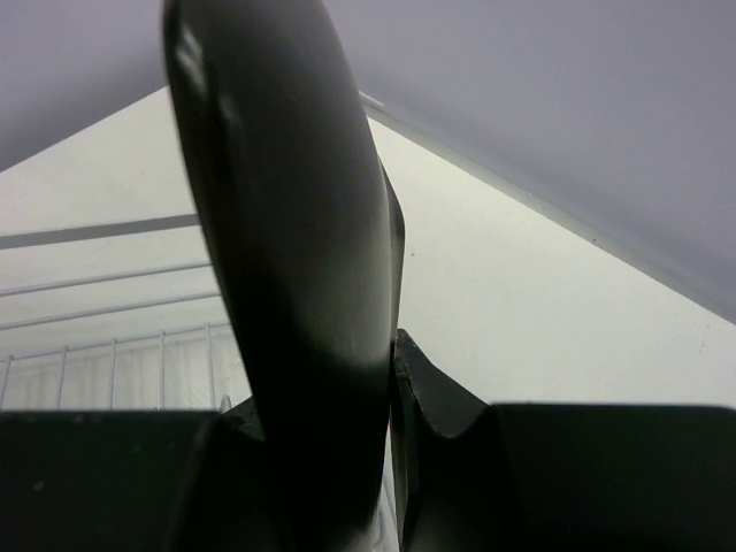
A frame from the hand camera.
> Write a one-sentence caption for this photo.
A dark, smooth object rises in front of the camera, with white walls and a white wire rack behind it.
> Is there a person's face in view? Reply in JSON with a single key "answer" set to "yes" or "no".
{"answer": "no"}
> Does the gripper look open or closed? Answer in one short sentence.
The gripper looks nearly closed, with its dark fingers close together around the dark object.
> The surface at (293, 278) is how far from the camera? Answer in cm. Just the number.
6.2
> What's the distance to the surface at (182, 357) from the camera position? Answer in cm. Just the number.
31.4
